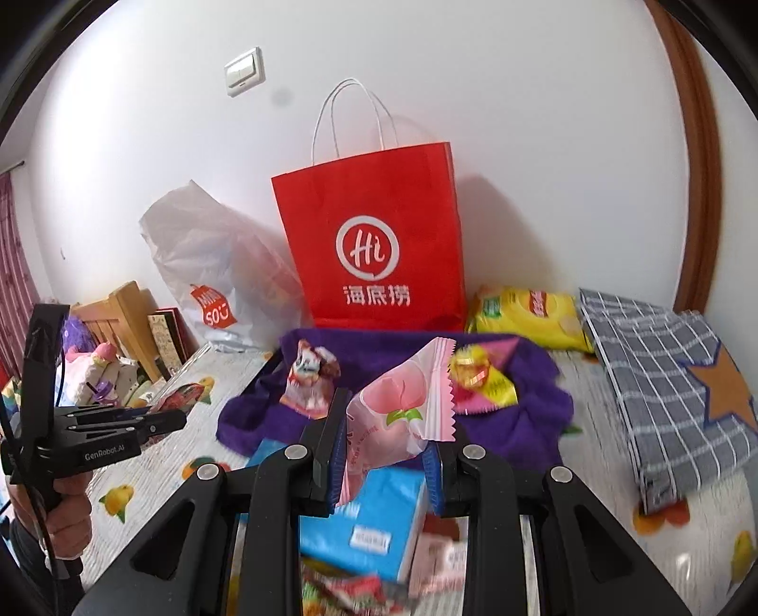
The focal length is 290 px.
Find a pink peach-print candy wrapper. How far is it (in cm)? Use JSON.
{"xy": [401, 411], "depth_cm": 10.3}
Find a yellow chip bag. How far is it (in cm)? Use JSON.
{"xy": [543, 317], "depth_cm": 36.2}
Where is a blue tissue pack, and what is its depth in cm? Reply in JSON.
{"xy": [372, 533], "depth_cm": 15.5}
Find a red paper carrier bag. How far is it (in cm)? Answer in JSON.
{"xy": [372, 225], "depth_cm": 33.3}
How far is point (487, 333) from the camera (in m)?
0.358
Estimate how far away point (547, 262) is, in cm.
41.3
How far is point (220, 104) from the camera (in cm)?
38.5
